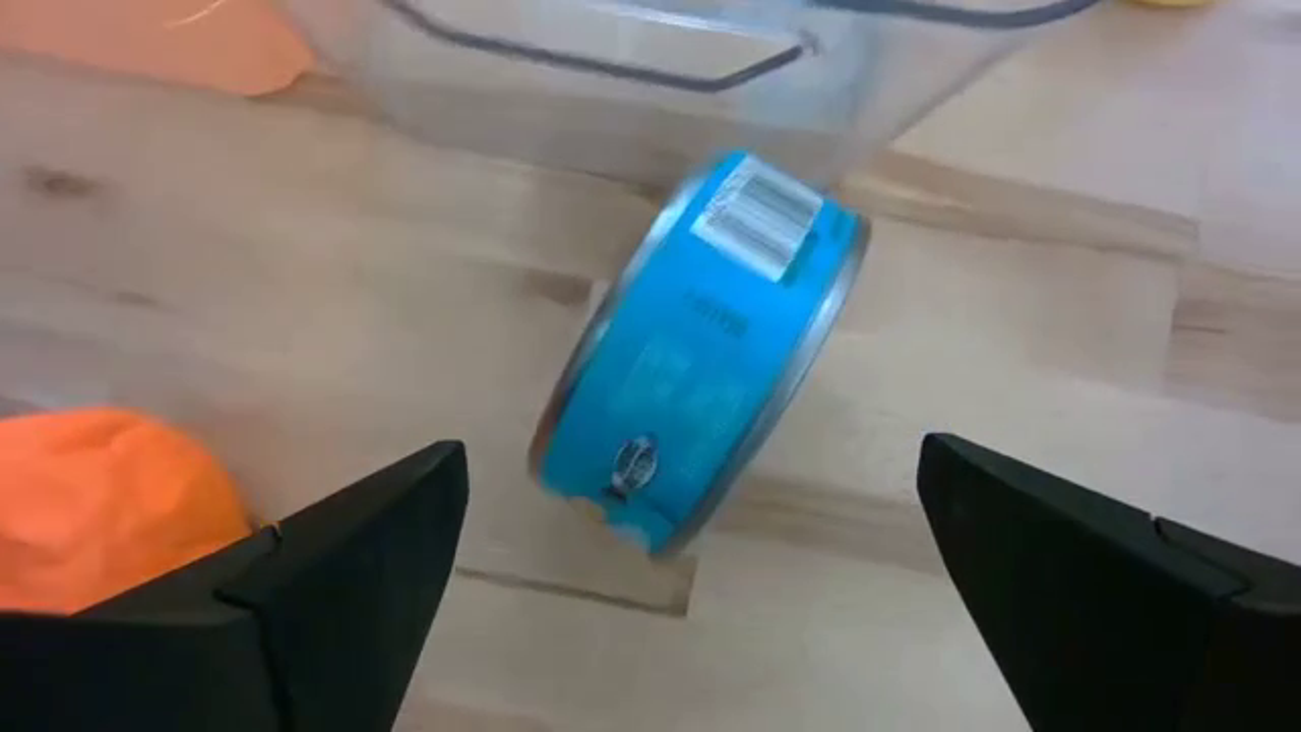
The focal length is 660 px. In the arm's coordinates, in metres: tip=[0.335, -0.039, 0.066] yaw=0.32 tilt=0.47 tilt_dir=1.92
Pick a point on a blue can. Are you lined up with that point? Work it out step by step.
Blue can: at (692, 346)
Where the gripper would land: (709, 473)
Gap right in the picture ≈ -0.004 m
Gap up in the picture ≈ 0.021 m
Picture right, in the arm's axes = (cos(yaw), sin(yaw)) = (cos(0.32), sin(0.32)) = (0.949, 0.315)
Picture up, in the arm's axes = (-sin(yaw), cos(yaw)) = (-0.315, 0.949)
Move = gap right × picture right + gap up × picture up = -0.004 × (0.949, 0.315) + 0.021 × (-0.315, 0.949) = (-0.010, 0.019) m
New position = tip + move = (0.335, -0.039) + (-0.010, 0.019) = (0.325, -0.020) m
Length of the move = √((-0.010)² + 0.019²) = 0.021 m
Lined up (within 0.02 m)? 0.021 ≥ 0.02, so no
